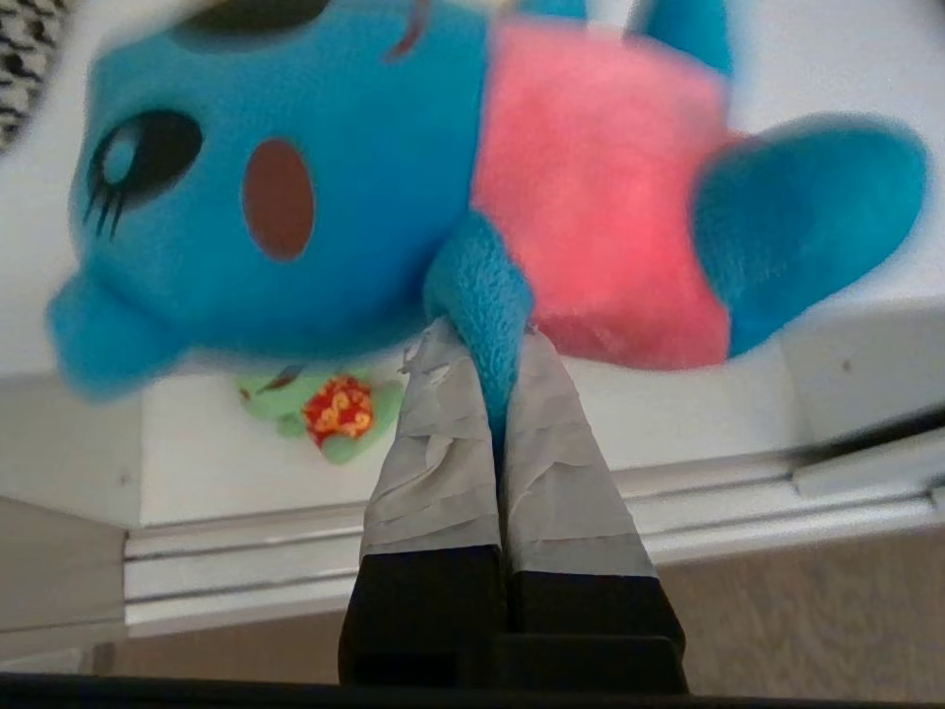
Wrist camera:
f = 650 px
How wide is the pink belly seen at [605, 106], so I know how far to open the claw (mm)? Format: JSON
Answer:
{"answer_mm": 38}
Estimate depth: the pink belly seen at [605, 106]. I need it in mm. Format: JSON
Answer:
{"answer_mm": 118}
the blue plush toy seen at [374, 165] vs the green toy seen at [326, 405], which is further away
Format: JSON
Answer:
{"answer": "green toy"}
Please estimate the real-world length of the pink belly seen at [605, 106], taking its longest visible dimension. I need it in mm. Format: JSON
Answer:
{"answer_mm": 61}
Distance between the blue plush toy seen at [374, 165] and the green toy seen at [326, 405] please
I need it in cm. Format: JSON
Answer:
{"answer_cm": 57.4}
